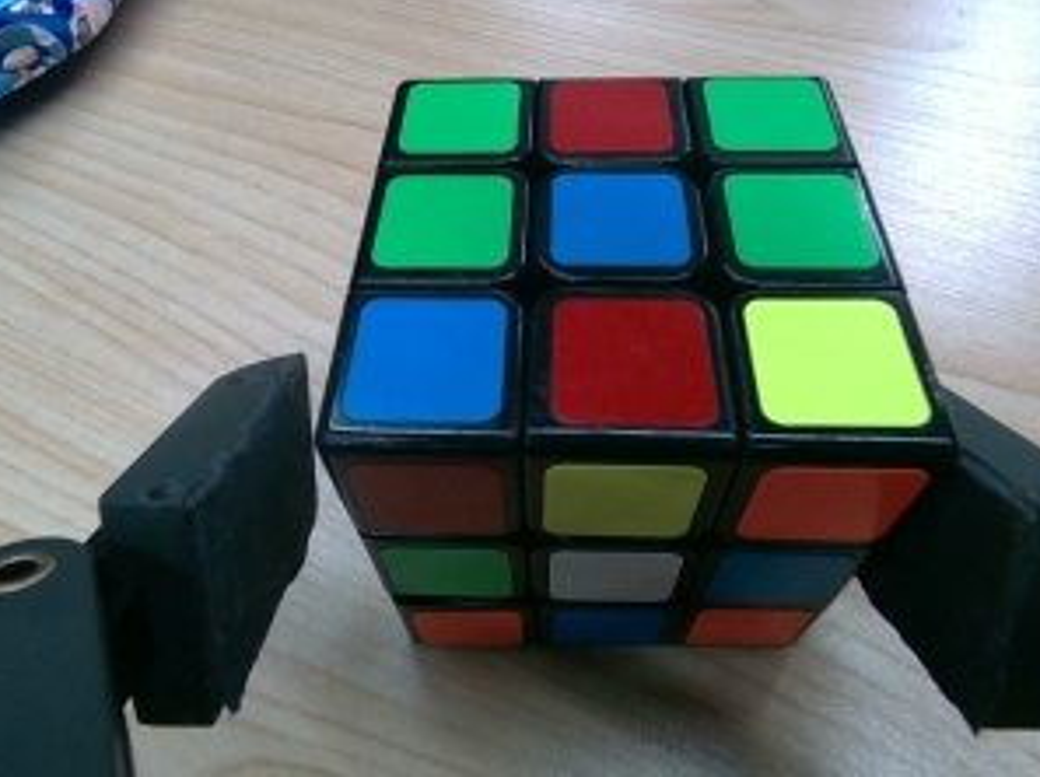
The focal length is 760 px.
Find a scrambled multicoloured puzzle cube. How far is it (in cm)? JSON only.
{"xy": [635, 435], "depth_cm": 6.2}
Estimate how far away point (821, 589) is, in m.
0.08
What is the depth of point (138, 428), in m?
0.14
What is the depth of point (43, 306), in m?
0.15
